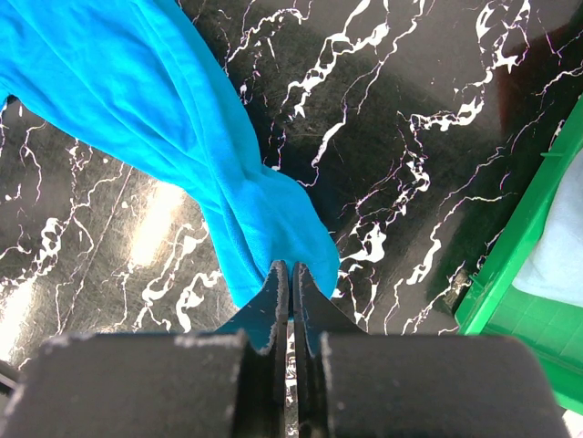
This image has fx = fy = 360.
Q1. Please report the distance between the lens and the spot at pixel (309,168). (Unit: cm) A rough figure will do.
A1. 35

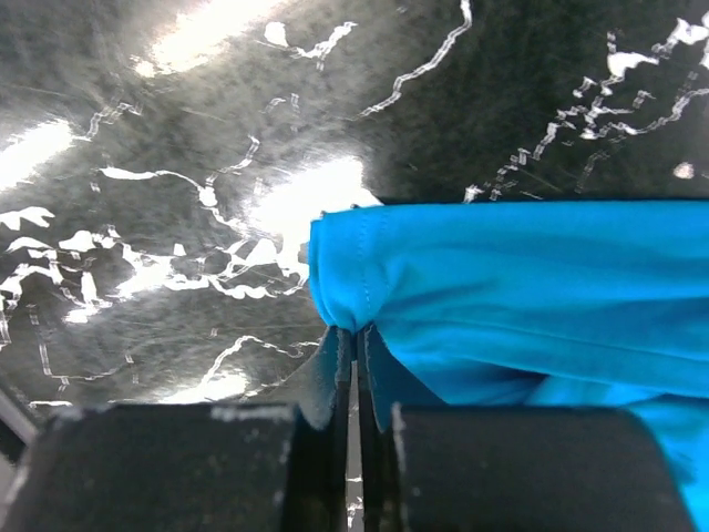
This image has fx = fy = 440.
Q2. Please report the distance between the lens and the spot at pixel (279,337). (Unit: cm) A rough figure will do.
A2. 17

